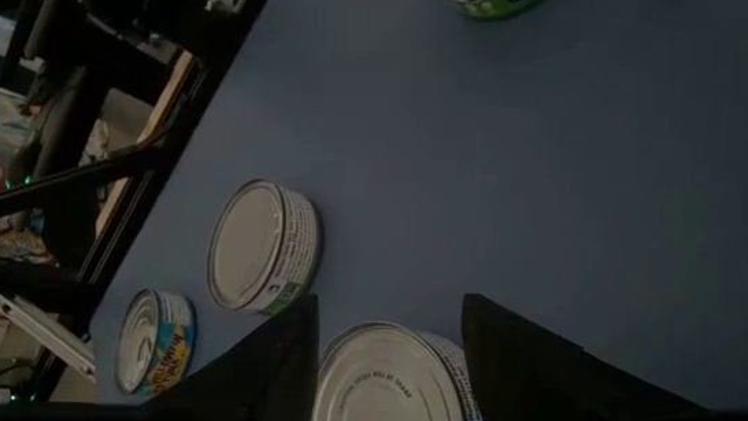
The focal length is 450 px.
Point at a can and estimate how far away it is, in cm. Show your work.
Location: (265, 251)
Endpoints: (249, 310), (282, 187)
Span in pixels = √((282 − 249)² + (310 − 187)²) = 127 px
Actual span ≈ 7.7 cm
Distance = focal length × actual span ÷ span in pixels = 450 × 7.7 ÷ 127 = 27.3 cm
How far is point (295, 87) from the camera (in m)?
0.355
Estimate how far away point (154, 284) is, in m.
0.446
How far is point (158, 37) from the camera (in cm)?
42.9
